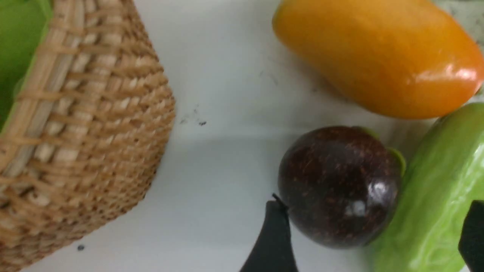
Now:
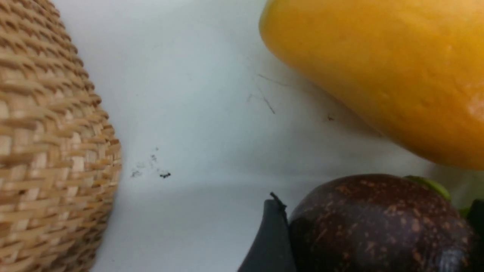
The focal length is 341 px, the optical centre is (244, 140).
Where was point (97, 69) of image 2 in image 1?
[158, 50]
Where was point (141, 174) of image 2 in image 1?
[187, 122]
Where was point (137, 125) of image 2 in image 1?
[184, 90]
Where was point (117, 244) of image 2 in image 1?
[171, 165]
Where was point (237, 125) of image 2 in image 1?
[251, 93]
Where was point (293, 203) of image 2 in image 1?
[287, 145]
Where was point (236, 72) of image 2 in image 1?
[252, 56]
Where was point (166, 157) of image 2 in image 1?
[203, 111]
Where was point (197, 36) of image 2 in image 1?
[226, 30]
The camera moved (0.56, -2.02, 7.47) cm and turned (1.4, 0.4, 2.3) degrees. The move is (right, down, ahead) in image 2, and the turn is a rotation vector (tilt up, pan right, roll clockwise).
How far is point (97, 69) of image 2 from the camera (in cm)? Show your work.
In image 1: (158, 50)
Lens distortion: small
With the camera's turn undone = (158, 50) rotated by (-1.4, -0.4, -2.3) degrees = (153, 62)
Parallax in x = 153 - 97 = 56 px
Pixels from centre = 153 - 244 = -91 px
Depth = (focal length * move right - pixels from centre * move ahead) / parallax = (341 * 0.56 - (-91) * 7.47) / 56 = (190.96 - (-679.77)) / 56 = 870.73 / 56 = 15.5 cm
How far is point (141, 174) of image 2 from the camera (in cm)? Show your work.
In image 1: (187, 122)
Lens distortion: small
With the camera's turn undone = (187, 122) rotated by (-1.4, -0.4, -2.3) degrees = (184, 133)
Parallax in x = 184 - 141 = 43 px
Pixels from centre = 184 - 244 = -60 px
Depth = (focal length * move right - pixels from centre * move ahead) / parallax = (341 * 0.56 - (-60) * 7.47) / 43 = (190.96 - (-448.2)) / 43 = 639.16 / 43 = 14.9 cm
